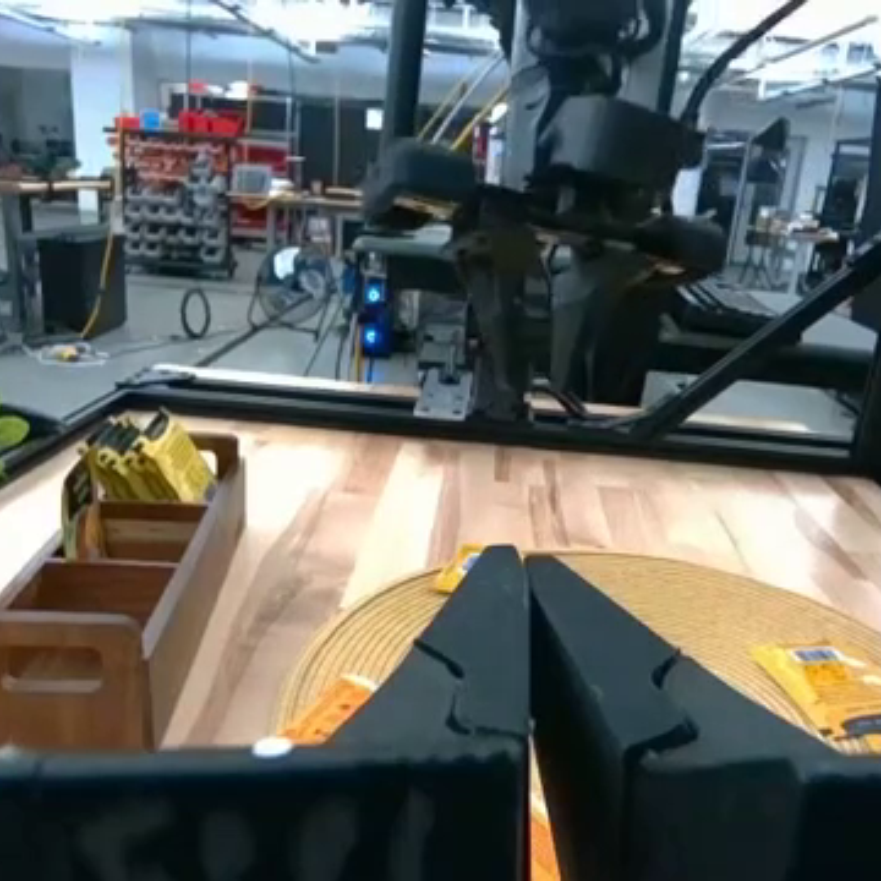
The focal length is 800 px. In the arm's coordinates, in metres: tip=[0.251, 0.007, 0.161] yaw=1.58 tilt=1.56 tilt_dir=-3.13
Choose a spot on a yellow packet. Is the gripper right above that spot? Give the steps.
Yellow packet: pixel (852, 701)
Spot straight below the gripper: below the image
Offset right in the image ≈ 0.156 m
Offset up in the image ≈ 0.163 m
Image right, in the arm's axes = (cos(yaw), sin(yaw)) = (cos(1.58), sin(1.58)) = (-0.009, 1.000)
Image up, in the arm's axes = (-sin(yaw), cos(yaw)) = (-1.000, -0.009)
Move = offset right * image right + offset up * image up = 0.156 * (-0.009, 1.000) + 0.163 * (-1.000, -0.009) = (-0.164, 0.155) m
New position = tip + move = (0.251, 0.007) + (-0.164, 0.155) = (0.087, 0.162) m
Length of the move = sqrt((-0.164)^2 + 0.155^2) = 0.226 m
Lined up (within 0.02 m)? 0.226 >= 0.02, so no
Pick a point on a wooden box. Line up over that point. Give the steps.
Wooden box: pixel (69, 661)
Spot straight below the gripper: below the image
Offset right in the image ≈ -0.158 m
Offset up in the image ≈ 0.172 m
Image right, in the arm's axes = (cos(yaw), sin(yaw)) = (cos(1.58), sin(1.58)) = (-0.009, 1.000)
Image up, in the arm's axes = (-sin(yaw), cos(yaw)) = (-1.000, -0.009)
Move = offset right * image right + offset up * image up = -0.158 * (-0.009, 1.000) + 0.172 * (-1.000, -0.009) = (-0.171, -0.160) m
New position = tip + move = (0.251, 0.007) + (-0.171, -0.160) = (0.080, -0.153) m
Length of the move = sqrt((-0.171)^2 + (-0.160)^2) = 0.234 m
Already lined up (within 0.02 m)? 0.234 >= 0.02, so no
